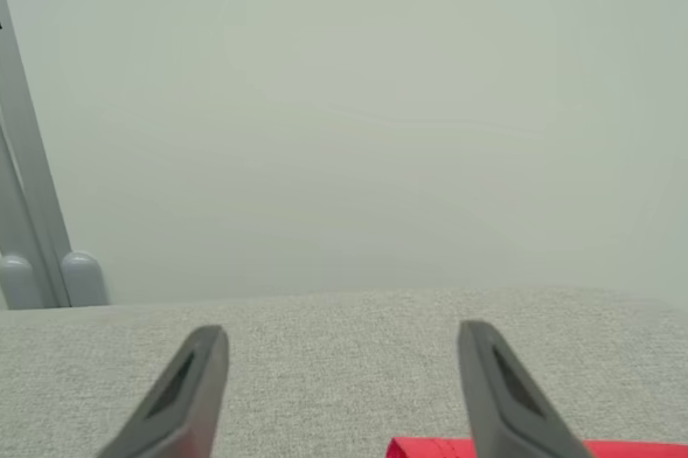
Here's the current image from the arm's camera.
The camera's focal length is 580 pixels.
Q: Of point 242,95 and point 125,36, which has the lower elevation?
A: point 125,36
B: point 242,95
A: B
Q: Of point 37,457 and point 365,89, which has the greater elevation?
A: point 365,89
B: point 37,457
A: A
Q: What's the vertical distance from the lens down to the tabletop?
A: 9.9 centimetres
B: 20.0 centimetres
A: B
